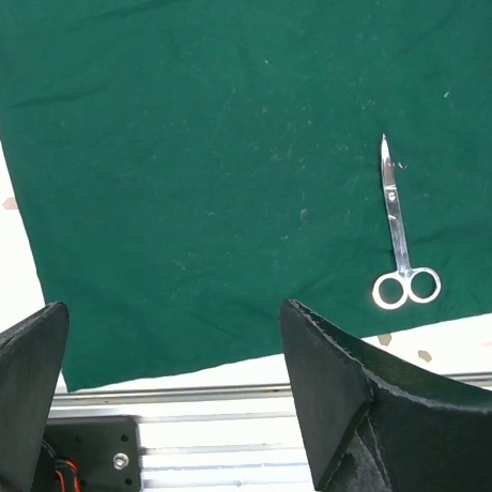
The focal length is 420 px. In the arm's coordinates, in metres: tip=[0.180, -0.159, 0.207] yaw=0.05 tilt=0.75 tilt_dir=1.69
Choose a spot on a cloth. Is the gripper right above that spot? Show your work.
Cloth: at (191, 125)
Where the gripper would land: (199, 246)
Gap right in the image ≈ -0.006 m
Gap up in the image ≈ 0.096 m
Image right, in the arm's axes = (cos(yaw), sin(yaw)) = (cos(0.05), sin(0.05)) = (0.999, 0.050)
Image up, in the arm's axes = (-sin(yaw), cos(yaw)) = (-0.050, 0.999)
Move = gap right × image right + gap up × image up = -0.006 × (0.999, 0.050) + 0.096 × (-0.050, 0.999) = (-0.011, 0.096) m
New position = tip + move = (0.180, -0.159) + (-0.011, 0.096) = (0.169, -0.063) m
Distance to move = √((-0.011)² + 0.096²) = 0.097 m
Lined up (within 0.02 m)? 0.097 ≥ 0.02, so no
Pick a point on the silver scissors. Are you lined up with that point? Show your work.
Silver scissors: at (405, 273)
Where the gripper would land: (199, 246)
Gap right in the image ≈ 0.164 m
Gap up in the image ≈ -0.018 m
Image right, in the arm's axes = (cos(yaw), sin(yaw)) = (cos(0.05), sin(0.05)) = (0.999, 0.050)
Image up, in the arm's axes = (-sin(yaw), cos(yaw)) = (-0.050, 0.999)
Move = gap right × image right + gap up × image up = 0.164 × (0.999, 0.050) + (-0.018) × (-0.050, 0.999) = (0.165, -0.010) m
New position = tip + move = (0.180, -0.159) + (0.165, -0.010) = (0.345, -0.169) m
Distance to move = √(0.165² + (-0.010)²) = 0.165 m
Lined up (within 0.02 m)? 0.165 ≥ 0.02, so no
